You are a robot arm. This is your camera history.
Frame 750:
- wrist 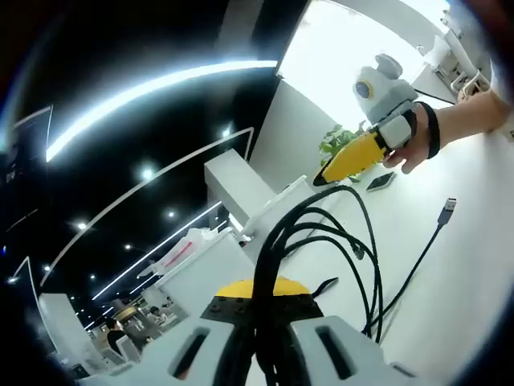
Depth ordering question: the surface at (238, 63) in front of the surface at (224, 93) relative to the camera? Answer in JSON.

{"value": true}

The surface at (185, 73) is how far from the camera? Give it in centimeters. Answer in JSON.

{"value_cm": 132}

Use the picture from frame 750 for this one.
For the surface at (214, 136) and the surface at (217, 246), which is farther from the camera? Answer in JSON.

{"value": "surface at (214, 136)"}

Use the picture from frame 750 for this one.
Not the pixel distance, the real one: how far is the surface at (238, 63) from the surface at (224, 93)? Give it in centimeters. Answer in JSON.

{"value_cm": 77}

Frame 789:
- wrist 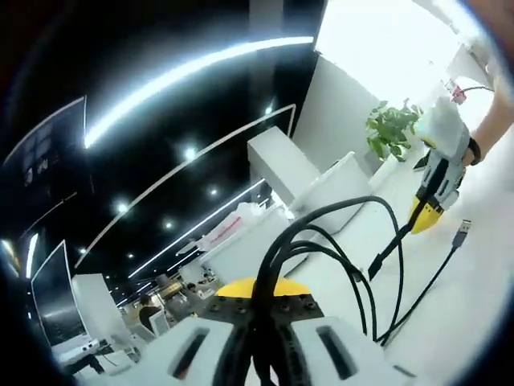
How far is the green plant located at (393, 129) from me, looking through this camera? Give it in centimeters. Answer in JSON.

{"value_cm": 64}

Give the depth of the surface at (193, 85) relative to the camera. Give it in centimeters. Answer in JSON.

{"value_cm": 179}

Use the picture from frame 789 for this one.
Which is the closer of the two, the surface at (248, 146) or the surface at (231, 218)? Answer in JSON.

{"value": "surface at (231, 218)"}

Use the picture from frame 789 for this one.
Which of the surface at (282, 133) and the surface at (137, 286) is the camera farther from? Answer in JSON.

{"value": "surface at (137, 286)"}

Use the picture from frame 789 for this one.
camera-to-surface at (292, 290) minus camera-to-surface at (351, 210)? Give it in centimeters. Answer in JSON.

{"value_cm": -63}

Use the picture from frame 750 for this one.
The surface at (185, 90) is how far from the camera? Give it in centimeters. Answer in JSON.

{"value_cm": 186}

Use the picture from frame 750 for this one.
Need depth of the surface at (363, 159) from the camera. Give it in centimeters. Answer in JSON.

{"value_cm": 13}

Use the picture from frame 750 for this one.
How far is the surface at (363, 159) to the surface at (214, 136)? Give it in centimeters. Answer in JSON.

{"value_cm": 333}

